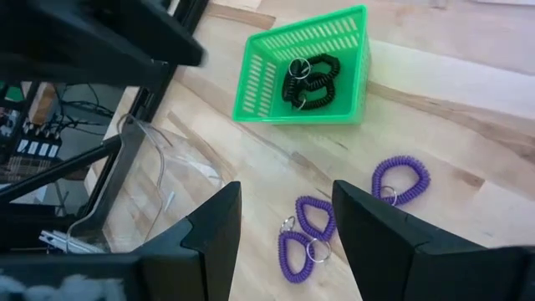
Does the right half of the photo contain less or more of the purple spring keychain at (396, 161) than the left half?
more
Is the horizontal gap from the purple spring keychain to the right edge bigger than half the image width?
no
